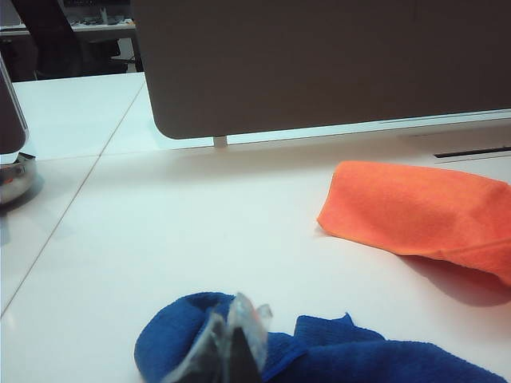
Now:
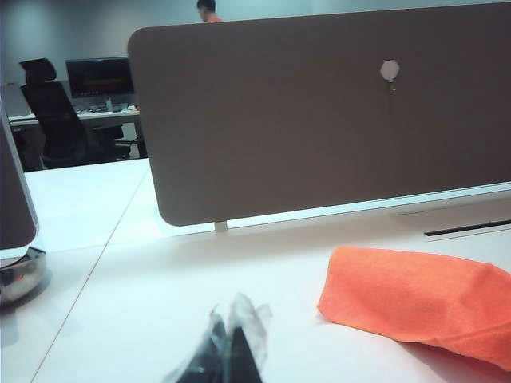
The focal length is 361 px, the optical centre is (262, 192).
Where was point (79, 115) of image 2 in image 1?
[73, 27]
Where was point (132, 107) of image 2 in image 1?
[129, 20]
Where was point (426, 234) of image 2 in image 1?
[437, 156]
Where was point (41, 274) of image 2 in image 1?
[32, 180]
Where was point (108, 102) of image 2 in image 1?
[103, 13]
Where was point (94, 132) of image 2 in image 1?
[89, 46]
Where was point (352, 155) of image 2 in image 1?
[365, 68]
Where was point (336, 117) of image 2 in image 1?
[352, 21]
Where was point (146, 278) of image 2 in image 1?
[141, 188]
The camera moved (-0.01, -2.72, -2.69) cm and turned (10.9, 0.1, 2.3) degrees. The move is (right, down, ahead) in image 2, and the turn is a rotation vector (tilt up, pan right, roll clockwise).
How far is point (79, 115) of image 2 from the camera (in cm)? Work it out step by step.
In image 1: (73, 27)
Lens distortion: small
With the camera's turn undone = (73, 27) rotated by (-10.9, -0.1, -2.3) degrees = (79, 111)
Shift in y = 111 - 115 = -4 px, too small to triangulate
Depth ~ 352.8 cm
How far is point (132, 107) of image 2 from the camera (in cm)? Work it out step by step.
In image 1: (129, 20)
Lens distortion: small
With the camera's turn undone = (129, 20) rotated by (-10.9, -0.1, -2.3) degrees = (132, 103)
Shift in y = 103 - 107 = -4 px, too small to triangulate
Depth ~ 377.4 cm
